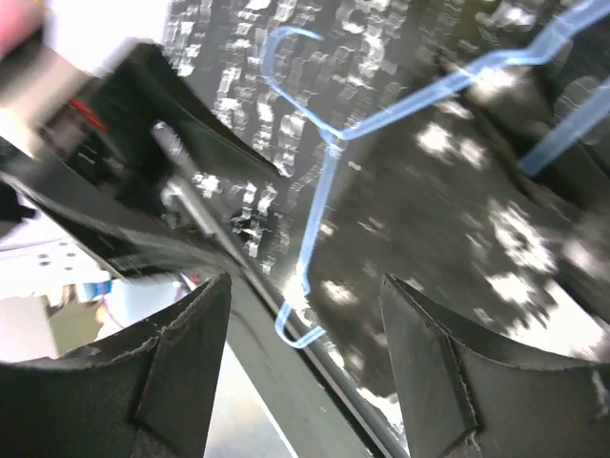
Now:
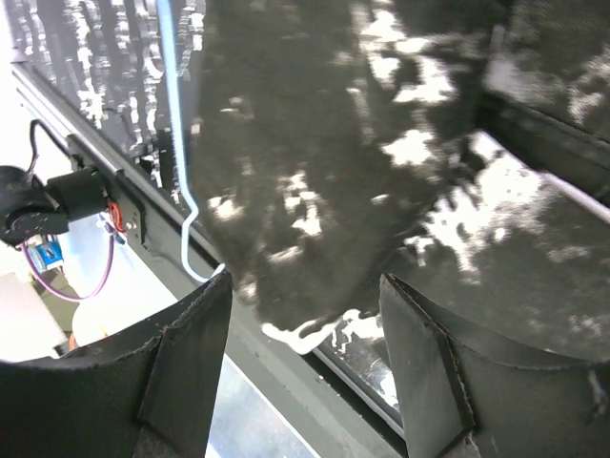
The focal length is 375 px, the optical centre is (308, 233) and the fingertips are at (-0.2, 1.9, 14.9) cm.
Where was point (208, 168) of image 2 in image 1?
[330, 260]
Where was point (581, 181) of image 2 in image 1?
out of view
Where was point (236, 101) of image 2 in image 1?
[374, 223]
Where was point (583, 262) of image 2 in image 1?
out of view
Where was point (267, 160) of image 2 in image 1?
[387, 266]
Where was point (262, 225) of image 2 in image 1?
[371, 312]
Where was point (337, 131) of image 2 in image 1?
[452, 260]
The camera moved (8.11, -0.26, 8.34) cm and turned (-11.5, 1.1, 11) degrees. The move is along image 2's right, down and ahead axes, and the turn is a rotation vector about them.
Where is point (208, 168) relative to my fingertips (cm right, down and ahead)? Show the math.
Same point in image 1: (330, 260)
Lens distortion: small
With the camera's turn undone = (330, 260) rotated by (11.5, -1.1, -11) degrees = (320, 181)
Shift in x = 320 - 208 = 112 px
Pixels from centre = 320 - 308 = 12 px
Depth = (focal length * move right - pixels from centre * move ahead) / shift = (375 * 8.11 - 12 * 8.34) / 112 = (3041.25 - 100.08) / 112 = 2941.17 / 112 = 26.3 cm
Right of the camera = (x - centre x) * depth / focal length = (208 - 308) * 26.3 / 375 = -7.0 cm
Down from the camera = (y - centre y) * depth / focal length = (168 - 233) * 26.3 / 375 = -4.6 cm
Offset = (right, down, depth) - fingertips = (-7.0, -4.6, 26.3) - (-0.2, 1.9, 14.9) = (-6.8, -6.5, 11.4) cm
Between the fingers? no
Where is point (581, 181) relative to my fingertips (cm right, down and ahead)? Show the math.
Same point in image 1: out of view, so can't triangulate
Depth by eye: about 14.1 cm
Right of the camera = (x - centre x) * depth / focal length = (581 - 308) * 14.1 / 375 = 10.3 cm
Down from the camera = (y - centre y) * depth / focal length = (181 - 233) * 14.1 / 375 = -2.0 cm
Offset = (right, down, depth) - fingertips = (10.3, -2.0, 14.1) - (-0.2, 1.9, 14.9) = (10.5, -3.9, -0.8) cm
Between the fingers? no
